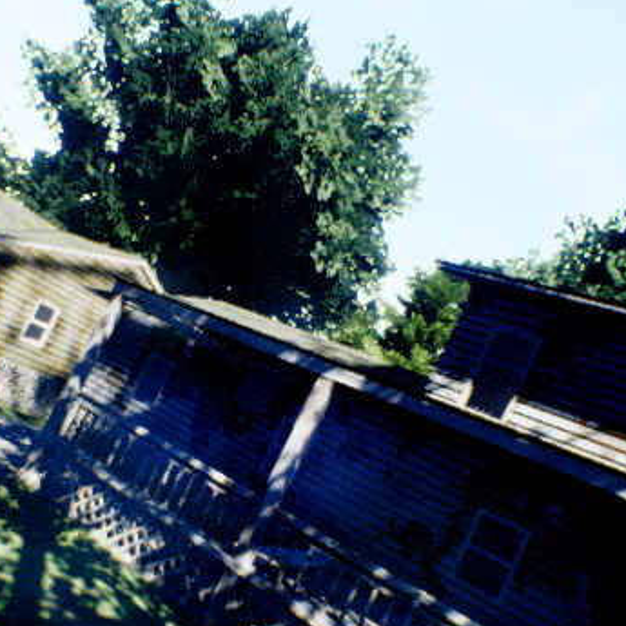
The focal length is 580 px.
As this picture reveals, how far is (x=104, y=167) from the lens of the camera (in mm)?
48703

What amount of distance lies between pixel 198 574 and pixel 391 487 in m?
5.58

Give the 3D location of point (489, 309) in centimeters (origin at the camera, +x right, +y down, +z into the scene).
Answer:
(386, -1, 1379)

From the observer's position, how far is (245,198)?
167 feet

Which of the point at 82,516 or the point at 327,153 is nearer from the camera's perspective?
the point at 82,516

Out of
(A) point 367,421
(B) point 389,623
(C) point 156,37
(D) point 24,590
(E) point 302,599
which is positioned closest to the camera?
(D) point 24,590

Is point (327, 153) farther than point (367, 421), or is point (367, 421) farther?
point (327, 153)

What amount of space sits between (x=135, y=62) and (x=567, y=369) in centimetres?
4512

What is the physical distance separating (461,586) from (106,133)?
176 ft

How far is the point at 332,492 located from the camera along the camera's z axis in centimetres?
1339

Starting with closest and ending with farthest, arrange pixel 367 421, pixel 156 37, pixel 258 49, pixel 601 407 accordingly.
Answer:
pixel 601 407 < pixel 367 421 < pixel 258 49 < pixel 156 37

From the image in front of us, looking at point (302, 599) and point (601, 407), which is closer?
point (302, 599)

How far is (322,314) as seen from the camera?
5501 centimetres

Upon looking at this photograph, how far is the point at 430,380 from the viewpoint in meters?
13.6

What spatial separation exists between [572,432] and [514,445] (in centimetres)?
525

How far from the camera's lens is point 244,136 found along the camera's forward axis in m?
46.3

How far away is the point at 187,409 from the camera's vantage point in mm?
15770

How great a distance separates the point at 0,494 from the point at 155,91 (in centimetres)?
4638

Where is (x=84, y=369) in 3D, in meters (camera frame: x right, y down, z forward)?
(-4.59, 1.12, 11.06)

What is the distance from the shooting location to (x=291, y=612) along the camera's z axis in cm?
788

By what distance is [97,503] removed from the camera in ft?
38.2

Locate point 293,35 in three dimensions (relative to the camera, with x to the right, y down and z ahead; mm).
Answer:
(-2008, -22251, 49801)

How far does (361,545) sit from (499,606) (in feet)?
9.61
